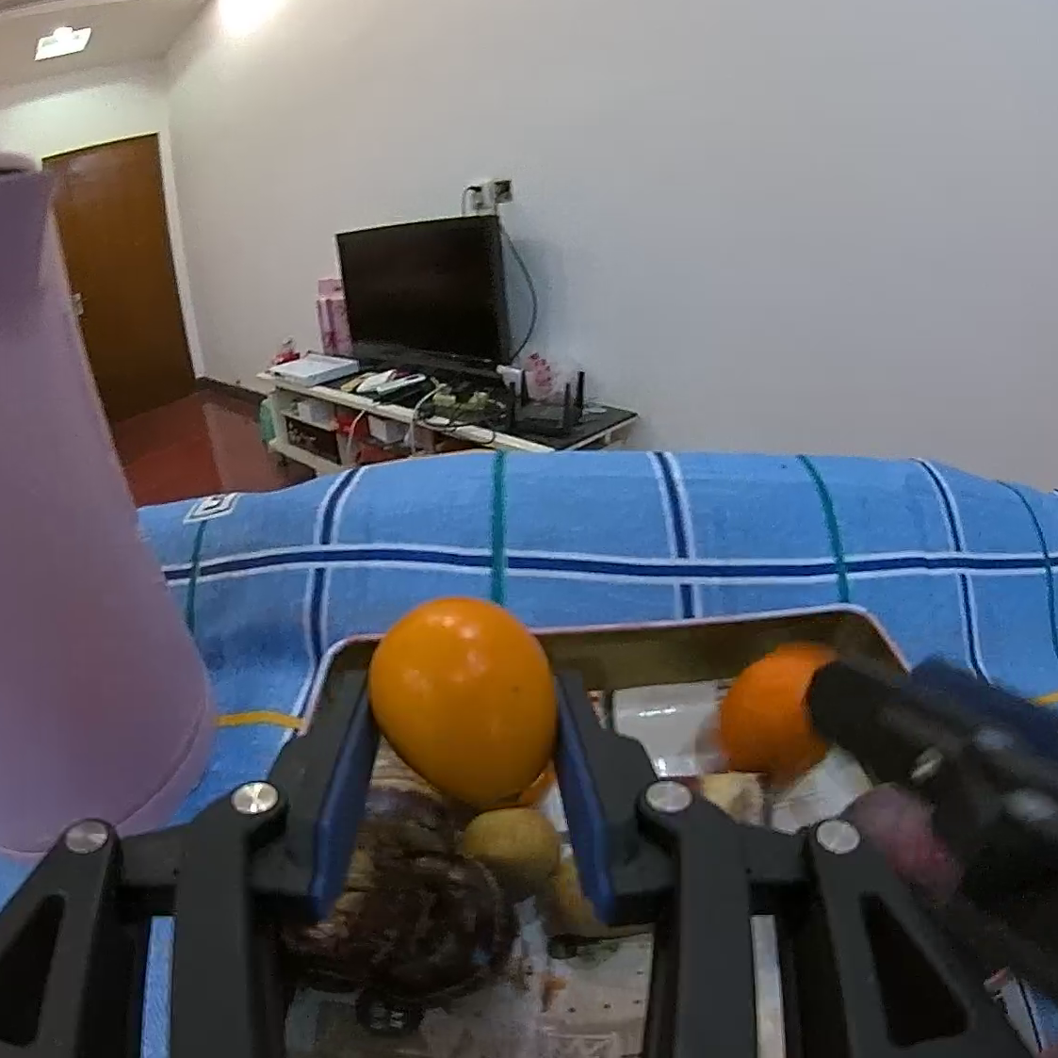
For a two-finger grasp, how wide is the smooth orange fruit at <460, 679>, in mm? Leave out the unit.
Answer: 39
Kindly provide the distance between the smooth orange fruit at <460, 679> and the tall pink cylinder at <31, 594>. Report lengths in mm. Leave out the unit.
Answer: 127
